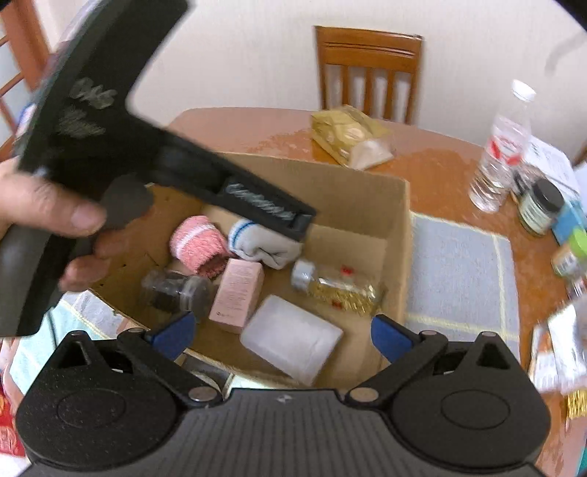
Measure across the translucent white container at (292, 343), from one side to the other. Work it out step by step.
True size ~ 6.1 cm
Opposite edges: (272, 365), (306, 310)
Apparent size = sqrt((306 - 272)**2 + (365 - 310)**2) = 65 px
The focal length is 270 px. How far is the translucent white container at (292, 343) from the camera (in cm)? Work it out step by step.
Distance = focal length * true size / apparent size = 270 * 6.1 / 65 = 25.3 cm
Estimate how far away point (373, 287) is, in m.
0.269
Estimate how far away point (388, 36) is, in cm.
66.0
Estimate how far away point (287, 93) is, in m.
1.015
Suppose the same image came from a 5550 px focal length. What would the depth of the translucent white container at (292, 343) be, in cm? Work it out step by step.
Distance = focal length * true size / apparent size = 5550 * 6.1 / 65 = 520.8 cm
